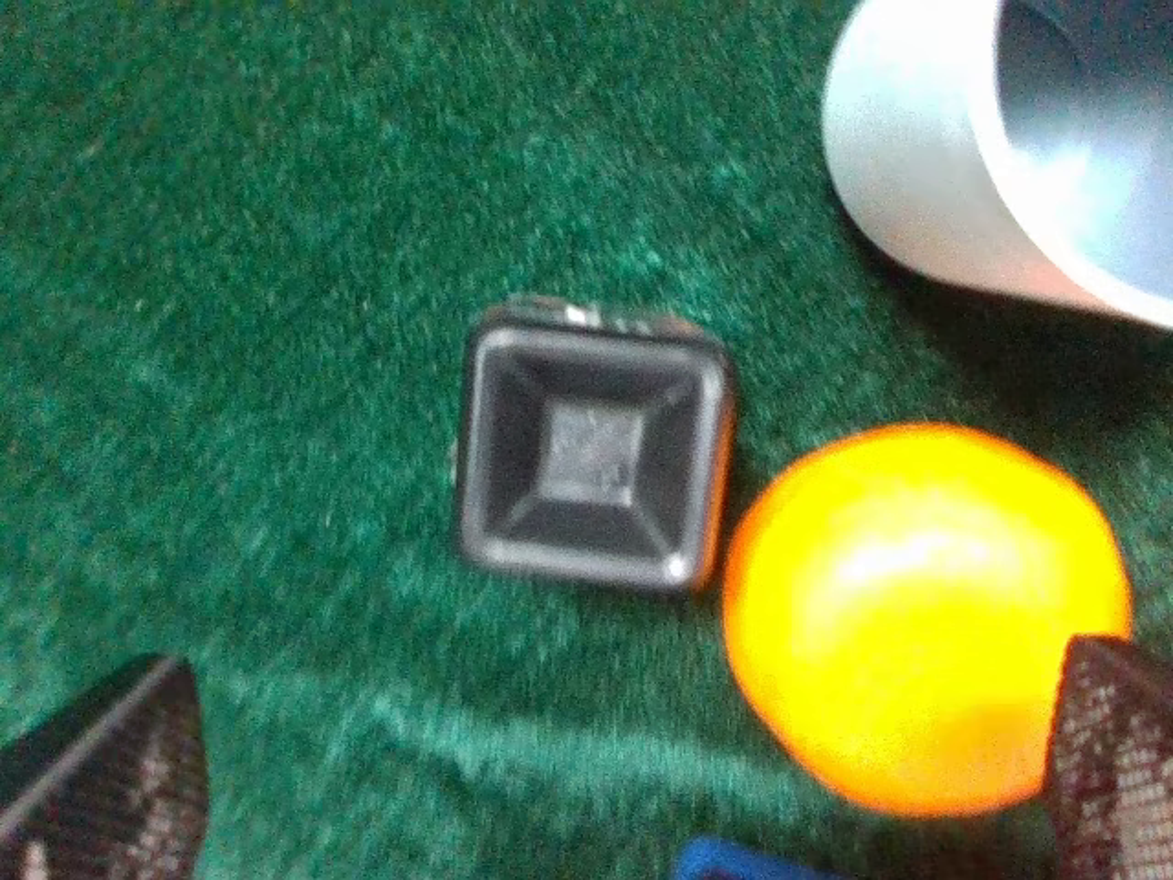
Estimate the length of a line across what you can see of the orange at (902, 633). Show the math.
Physical size ≈ 7.1 cm
Edge pixels: (819, 780), (1011, 444)
Apparent size = √((1011 − 819)² + (780 − 444)²) = 387 px
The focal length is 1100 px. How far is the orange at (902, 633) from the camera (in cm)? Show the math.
Depth = focal length × physical size / apparent size = 1100 × 7.1 / 387 = 20.2 cm
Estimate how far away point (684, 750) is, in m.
0.257
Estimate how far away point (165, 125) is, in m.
0.228
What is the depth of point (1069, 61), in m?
0.226
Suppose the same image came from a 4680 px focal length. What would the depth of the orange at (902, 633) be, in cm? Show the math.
Depth = focal length × physical size / apparent size = 4680 × 7.1 / 387 = 85.9 cm
